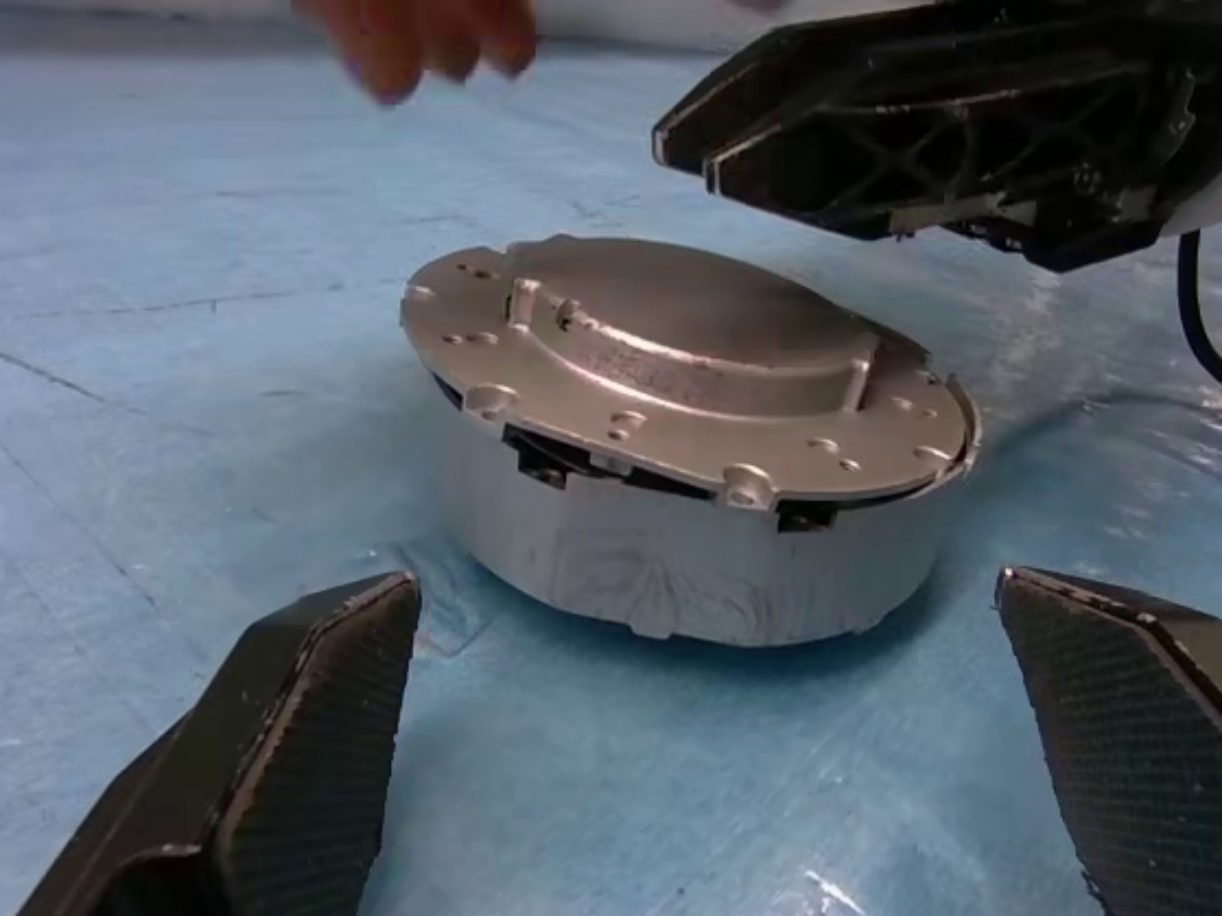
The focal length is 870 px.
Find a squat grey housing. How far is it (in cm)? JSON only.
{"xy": [691, 449], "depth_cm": 11.2}
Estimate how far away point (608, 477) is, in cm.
11.0
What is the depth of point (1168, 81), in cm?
13.5
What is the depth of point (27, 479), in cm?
14.4
